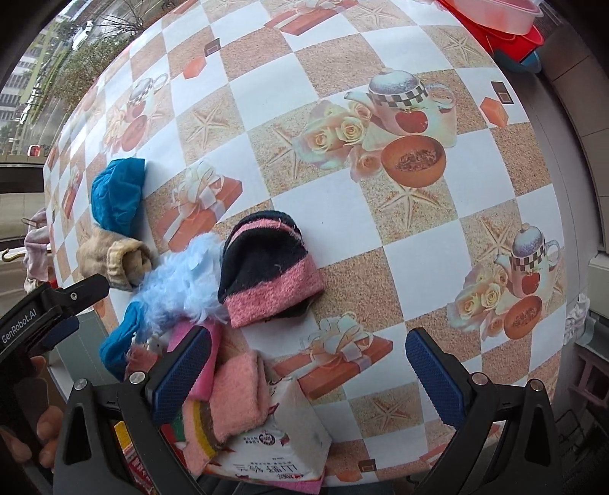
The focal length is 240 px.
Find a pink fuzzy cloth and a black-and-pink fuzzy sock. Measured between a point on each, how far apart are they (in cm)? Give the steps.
Pink fuzzy cloth: pixel (239, 396), depth ≈ 13.7 cm
Black-and-pink fuzzy sock: pixel (270, 270), depth ≈ 14.1 cm
Gap across the image ≈ 9.0 cm
Depth gap = 14.1 − 13.7 = 0.4 cm
Distance = √(gap across the image² + depth gap²) = √(9.0² + 0.4²) = 9.0 cm
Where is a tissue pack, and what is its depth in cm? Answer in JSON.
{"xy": [281, 437], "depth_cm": 13.3}
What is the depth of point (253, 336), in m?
0.191
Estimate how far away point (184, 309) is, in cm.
15.4
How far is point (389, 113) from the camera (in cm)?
14.6
